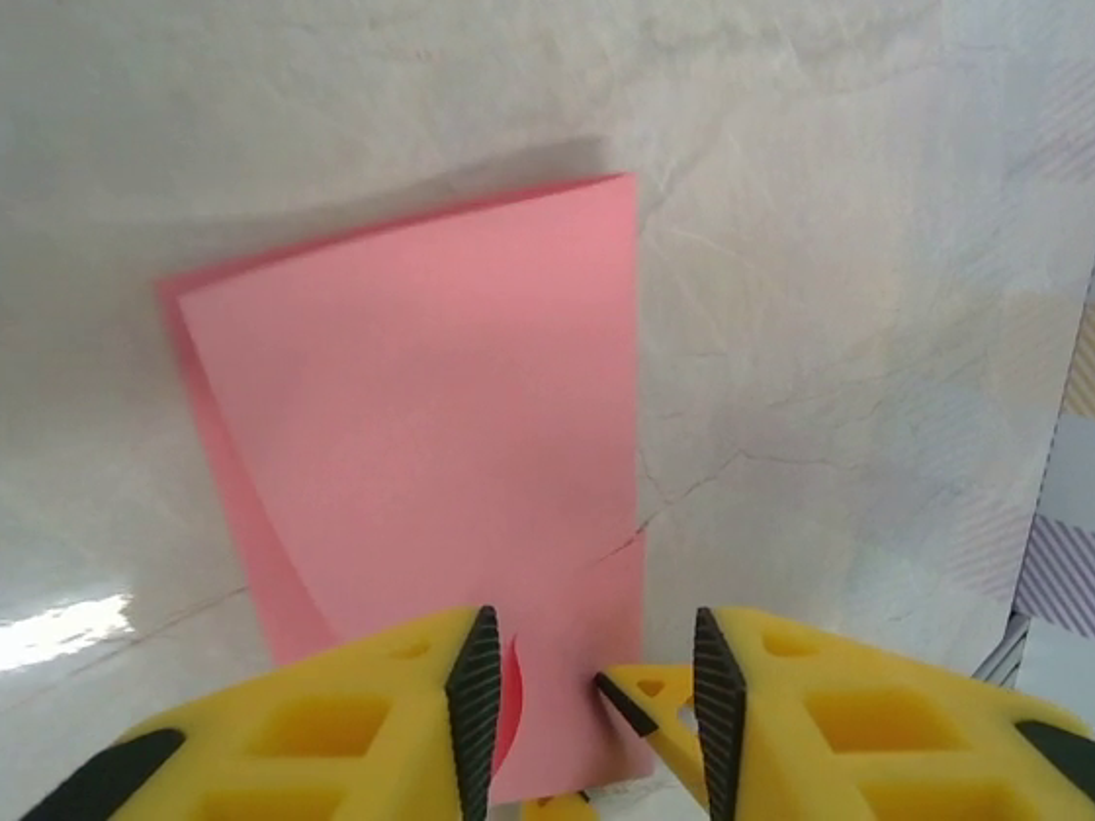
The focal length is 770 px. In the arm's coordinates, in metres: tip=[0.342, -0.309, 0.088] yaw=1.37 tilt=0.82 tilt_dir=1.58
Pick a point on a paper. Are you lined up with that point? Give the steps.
Paper: at (411, 389)
Going straight down, the gripper lands at: (318, 476)
Error right in the picture ≈ 0.020 m
Error up in the picture ≈ 0.012 m
Picture right, in the arm's axes = (cos(yaw), sin(yaw)) = (cos(1.37), sin(1.37)) = (0.199, 0.980)
Picture up, in the arm's axes = (-sin(yaw), cos(yaw)) = (-0.980, 0.199)
Move = error right · picture right + error up · picture up = 0.020 · (0.199, 0.980) + 0.012 · (-0.980, 0.199) = (-0.008, 0.022) m
New position = tip + move = (0.342, -0.309) + (-0.008, 0.022) = (0.334, -0.287) m
Distance to move = √((-0.008)² + 0.022²) = 0.023 m
Lined up (within 0.02 m)? 0.023 ≥ 0.02, so no
